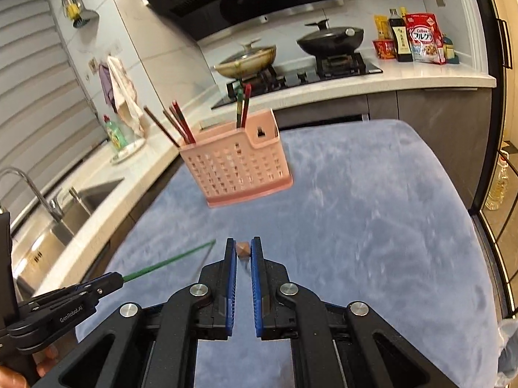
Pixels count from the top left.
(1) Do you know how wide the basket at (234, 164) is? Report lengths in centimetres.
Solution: Around 18.0 cm, I'd say.
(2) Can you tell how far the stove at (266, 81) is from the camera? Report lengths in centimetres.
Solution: About 100.6 cm from the camera.
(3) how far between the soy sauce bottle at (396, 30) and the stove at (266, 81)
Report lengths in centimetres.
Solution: About 70.5 cm apart.
